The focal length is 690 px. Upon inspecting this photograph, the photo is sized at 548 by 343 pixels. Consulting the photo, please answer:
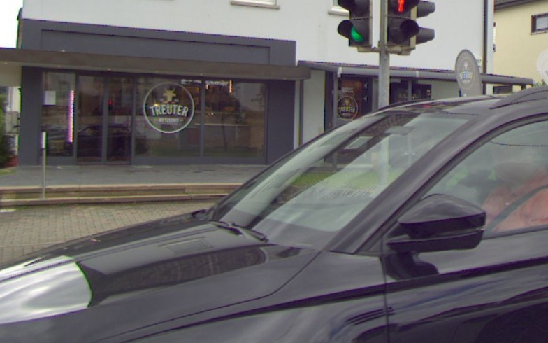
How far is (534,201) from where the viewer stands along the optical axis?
8.72ft

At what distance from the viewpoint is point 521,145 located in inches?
110

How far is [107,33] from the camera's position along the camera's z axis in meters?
16.9

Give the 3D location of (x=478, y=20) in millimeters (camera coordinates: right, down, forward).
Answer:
(6184, -4369, 19922)

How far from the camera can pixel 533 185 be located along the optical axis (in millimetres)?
2723

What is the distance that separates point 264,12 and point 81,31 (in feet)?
14.5

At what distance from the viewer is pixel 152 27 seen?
1721 cm

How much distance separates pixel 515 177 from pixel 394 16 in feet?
12.7

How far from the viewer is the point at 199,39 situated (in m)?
17.6

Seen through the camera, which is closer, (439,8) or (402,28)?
(402,28)

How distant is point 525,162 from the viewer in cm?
281

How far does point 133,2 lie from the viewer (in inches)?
670

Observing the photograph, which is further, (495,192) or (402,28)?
(402,28)

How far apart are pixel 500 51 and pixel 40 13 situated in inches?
809

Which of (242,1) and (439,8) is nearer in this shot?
(242,1)

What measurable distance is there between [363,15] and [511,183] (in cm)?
403

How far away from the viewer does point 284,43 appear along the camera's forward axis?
716 inches

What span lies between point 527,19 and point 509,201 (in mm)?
28211

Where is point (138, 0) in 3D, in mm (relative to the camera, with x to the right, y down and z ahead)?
(-3177, -3963, 17034)

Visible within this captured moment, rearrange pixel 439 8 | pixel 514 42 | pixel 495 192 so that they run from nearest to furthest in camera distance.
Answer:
pixel 495 192 < pixel 439 8 < pixel 514 42

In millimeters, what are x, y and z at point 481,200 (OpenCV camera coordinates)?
(917, 128, 2964)

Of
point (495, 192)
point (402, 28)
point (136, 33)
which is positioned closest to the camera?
point (495, 192)

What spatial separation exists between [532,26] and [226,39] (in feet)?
53.5
